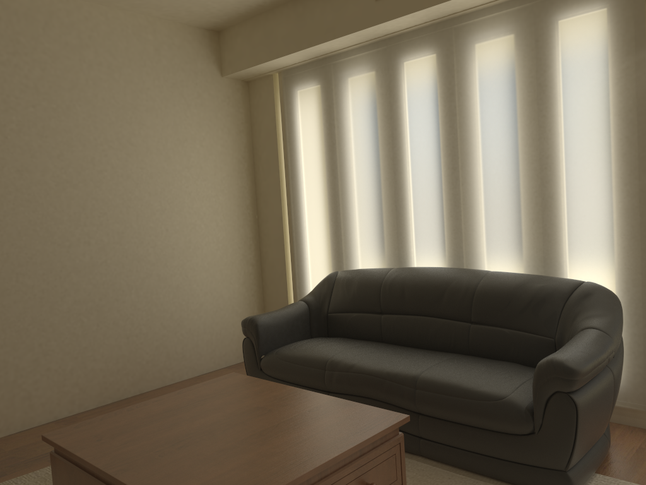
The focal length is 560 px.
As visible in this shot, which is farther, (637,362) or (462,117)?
(462,117)

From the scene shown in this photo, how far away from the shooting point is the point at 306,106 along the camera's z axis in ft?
15.5

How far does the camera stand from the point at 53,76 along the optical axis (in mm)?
3954

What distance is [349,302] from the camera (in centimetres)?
405

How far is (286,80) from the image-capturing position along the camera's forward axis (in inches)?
192

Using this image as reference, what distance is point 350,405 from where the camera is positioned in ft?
8.26

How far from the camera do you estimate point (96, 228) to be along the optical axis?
4177 mm

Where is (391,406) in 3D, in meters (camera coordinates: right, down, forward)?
(0.38, 0.91, 3.12)

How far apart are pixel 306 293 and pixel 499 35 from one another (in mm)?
2587

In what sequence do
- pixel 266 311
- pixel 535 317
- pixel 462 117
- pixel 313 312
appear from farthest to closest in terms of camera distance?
pixel 266 311, pixel 313 312, pixel 462 117, pixel 535 317

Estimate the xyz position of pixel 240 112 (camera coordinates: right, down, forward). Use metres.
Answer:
(-0.77, -1.20, 5.18)

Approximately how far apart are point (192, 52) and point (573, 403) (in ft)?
13.1

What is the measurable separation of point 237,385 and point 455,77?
8.04 feet

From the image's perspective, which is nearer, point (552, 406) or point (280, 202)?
point (552, 406)

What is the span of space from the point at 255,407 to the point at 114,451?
64 cm

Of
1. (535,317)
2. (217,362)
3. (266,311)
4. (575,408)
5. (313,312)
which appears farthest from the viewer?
(266,311)

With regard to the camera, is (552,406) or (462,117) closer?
(552,406)

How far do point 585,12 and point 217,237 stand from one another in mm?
3280

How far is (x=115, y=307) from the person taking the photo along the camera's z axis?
169 inches

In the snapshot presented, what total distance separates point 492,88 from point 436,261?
1.23 m

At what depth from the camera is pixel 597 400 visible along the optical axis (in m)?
2.58

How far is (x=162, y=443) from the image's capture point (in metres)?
2.23

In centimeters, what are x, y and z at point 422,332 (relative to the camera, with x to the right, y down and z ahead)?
(64, 58, 361)
